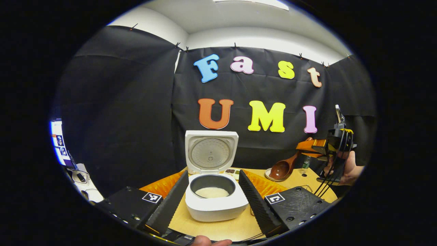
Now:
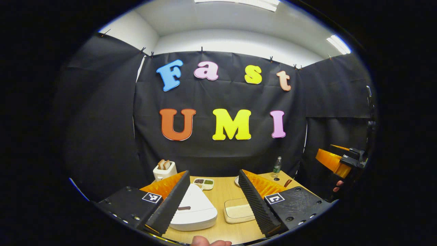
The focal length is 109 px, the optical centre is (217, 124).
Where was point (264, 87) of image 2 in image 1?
[297, 82]
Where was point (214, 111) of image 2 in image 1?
[251, 103]
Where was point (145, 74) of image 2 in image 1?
[183, 67]
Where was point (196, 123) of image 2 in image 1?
[233, 113]
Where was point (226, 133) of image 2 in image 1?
[261, 125]
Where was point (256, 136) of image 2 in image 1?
[290, 129]
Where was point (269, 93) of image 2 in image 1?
[302, 88]
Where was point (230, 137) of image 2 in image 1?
[264, 129]
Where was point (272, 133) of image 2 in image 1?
[305, 127]
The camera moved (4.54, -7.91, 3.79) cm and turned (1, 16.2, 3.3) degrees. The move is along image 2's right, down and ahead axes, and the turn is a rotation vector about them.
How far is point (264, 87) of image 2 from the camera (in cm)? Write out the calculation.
In image 1: (297, 82)
Lens distortion: too large to triangulate
Depth by eye ~ 89.9 cm
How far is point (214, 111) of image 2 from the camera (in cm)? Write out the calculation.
In image 1: (251, 103)
Lens distortion: small
With the camera's turn undone = (251, 103) rotated by (-1, -16.2, -3.3) degrees = (218, 105)
Parallax in y = 105 - 111 = -6 px, too small to triangulate
Depth by eye ~ 88.8 cm
